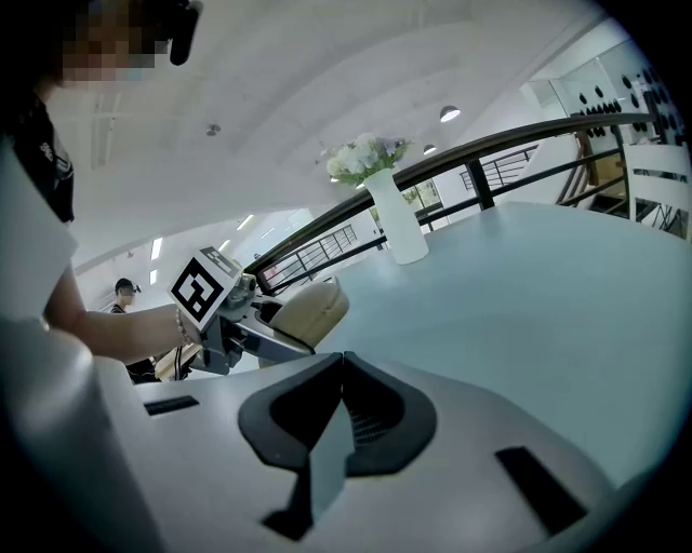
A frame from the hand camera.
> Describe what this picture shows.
A wide-angle view from a gripper shows a pale table with flowers in a vase, a person holding a device with a black-and-white marker on it, and dark railings under a white ceiling.
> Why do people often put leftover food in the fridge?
They do it because the cold slows spoilage and keeps the food safe to eat for longer.
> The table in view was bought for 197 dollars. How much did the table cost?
The table cost 197 dollars.
> Is the spot at <224, 351> at less than 30 cm from the camera? Reply YES or NO.
YES.
> What distance is the white vase at <394, 223> from the camera at? Tell me briefly.
38.8 cm, roughly.
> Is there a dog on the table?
No, there is no dog on the table.
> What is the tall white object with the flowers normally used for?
Holding and displaying flowers
